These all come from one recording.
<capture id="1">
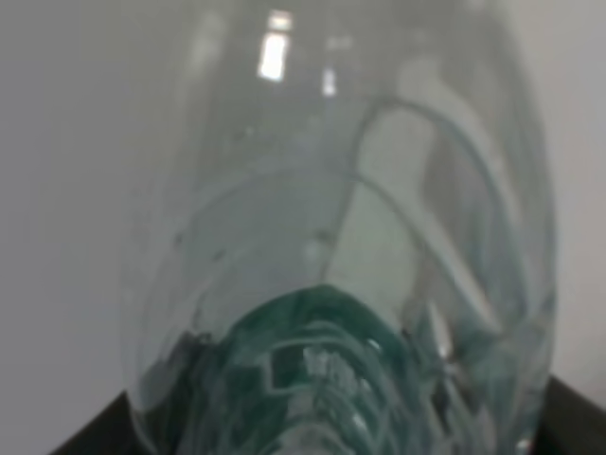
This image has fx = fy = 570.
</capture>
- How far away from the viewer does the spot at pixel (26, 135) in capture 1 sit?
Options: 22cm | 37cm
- 22cm
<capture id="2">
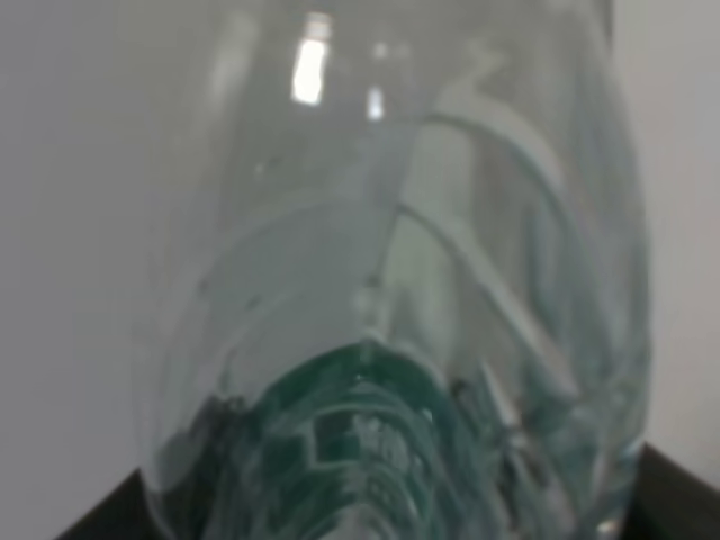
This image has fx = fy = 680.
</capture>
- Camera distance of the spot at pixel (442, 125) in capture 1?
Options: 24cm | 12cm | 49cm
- 24cm
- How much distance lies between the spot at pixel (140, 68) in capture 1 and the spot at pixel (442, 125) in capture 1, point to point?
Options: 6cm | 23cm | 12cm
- 12cm
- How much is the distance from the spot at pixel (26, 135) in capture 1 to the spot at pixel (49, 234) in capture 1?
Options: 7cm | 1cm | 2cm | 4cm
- 4cm
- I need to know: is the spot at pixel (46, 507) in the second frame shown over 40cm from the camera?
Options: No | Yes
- No
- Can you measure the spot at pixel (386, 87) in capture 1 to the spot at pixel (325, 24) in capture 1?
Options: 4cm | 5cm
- 4cm
